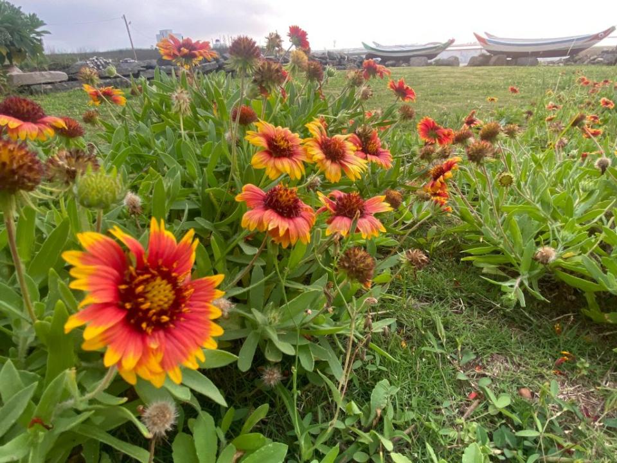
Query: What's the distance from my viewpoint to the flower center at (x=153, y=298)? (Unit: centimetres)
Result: 20.2 cm
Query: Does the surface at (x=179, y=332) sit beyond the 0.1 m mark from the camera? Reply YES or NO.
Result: YES
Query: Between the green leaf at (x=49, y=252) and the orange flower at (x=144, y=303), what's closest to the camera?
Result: the orange flower
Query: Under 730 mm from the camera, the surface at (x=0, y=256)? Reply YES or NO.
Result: YES
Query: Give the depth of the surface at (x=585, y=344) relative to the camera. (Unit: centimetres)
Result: 39.3 cm
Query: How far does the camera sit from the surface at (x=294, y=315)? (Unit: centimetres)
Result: 32.1 cm
